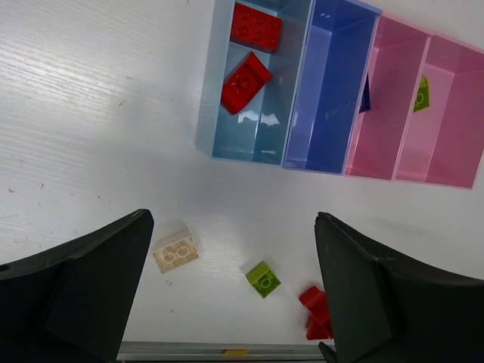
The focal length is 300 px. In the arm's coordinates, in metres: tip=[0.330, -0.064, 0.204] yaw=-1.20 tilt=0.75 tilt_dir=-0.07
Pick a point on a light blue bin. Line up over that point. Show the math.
Light blue bin: at (256, 139)
Going straight down, the gripper lands at: (172, 163)
Offset right in the image ≈ 0.097 m
Offset up in the image ≈ 0.025 m
Image right, in the arm's axes = (cos(yaw), sin(yaw)) = (cos(-1.20), sin(-1.20)) = (0.362, -0.932)
Image up, in the arm's axes = (-sin(yaw), cos(yaw)) = (0.932, 0.362)
Move = offset right * image right + offset up * image up = 0.097 * (0.362, -0.932) + 0.025 * (0.932, 0.362) = (0.058, -0.081) m
Goal = tip + move = (0.330, -0.064) + (0.058, -0.081) = (0.388, -0.145) m
Length of the move = sqrt(0.058^2 + (-0.081)^2) = 0.100 m
Lined up before the move (within 0.02 m)? 0.100 >= 0.02, so no
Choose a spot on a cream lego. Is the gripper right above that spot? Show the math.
Cream lego: at (175, 251)
Going straight down, the gripper lands at: (172, 163)
Offset right in the image ≈ -0.003 m
Offset up in the image ≈ -0.095 m
Image right, in the arm's axes = (cos(yaw), sin(yaw)) = (cos(-1.20), sin(-1.20)) = (0.362, -0.932)
Image up, in the arm's axes = (-sin(yaw), cos(yaw)) = (0.932, 0.362)
Move = offset right * image right + offset up * image up = -0.003 * (0.362, -0.932) + (-0.095) * (0.932, 0.362) = (-0.090, -0.032) m
Goal = tip + move = (0.330, -0.064) + (-0.090, -0.032) = (0.240, -0.096) m
Length of the move = sqrt((-0.090)^2 + (-0.032)^2) = 0.096 m
Lined up (within 0.02 m)? 0.096 >= 0.02, so no
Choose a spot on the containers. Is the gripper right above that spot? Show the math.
Containers: at (333, 91)
Going straight down, the gripper lands at: (172, 163)
Offset right in the image ≈ 0.181 m
Offset up in the image ≈ 0.081 m
Image right, in the arm's axes = (cos(yaw), sin(yaw)) = (cos(-1.20), sin(-1.20)) = (0.362, -0.932)
Image up, in the arm's axes = (-sin(yaw), cos(yaw)) = (0.932, 0.362)
Move = offset right * image right + offset up * image up = 0.181 * (0.362, -0.932) + 0.081 * (0.932, 0.362) = (0.141, -0.139) m
Goal = tip + move = (0.330, -0.064) + (0.141, -0.139) = (0.471, -0.203) m
Length of the move = sqrt(0.141^2 + (-0.139)^2) = 0.198 m
Lined up (within 0.02 m)? 0.198 >= 0.02, so no
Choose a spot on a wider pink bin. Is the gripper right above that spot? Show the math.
Wider pink bin: at (445, 143)
Going straight down, the gripper lands at: (172, 163)
Offset right in the image ≈ 0.397 m
Offset up in the image ≈ 0.016 m
Image right, in the arm's axes = (cos(yaw), sin(yaw)) = (cos(-1.20), sin(-1.20)) = (0.362, -0.932)
Image up, in the arm's axes = (-sin(yaw), cos(yaw)) = (0.932, 0.362)
Move = offset right * image right + offset up * image up = 0.397 * (0.362, -0.932) + 0.016 * (0.932, 0.362) = (0.159, -0.364) m
Goal = tip + move = (0.330, -0.064) + (0.159, -0.364) = (0.489, -0.428) m
Length of the move = sqrt(0.159^2 + (-0.364)^2) = 0.397 m
Lined up (within 0.02 m)? 0.397 >= 0.02, so no
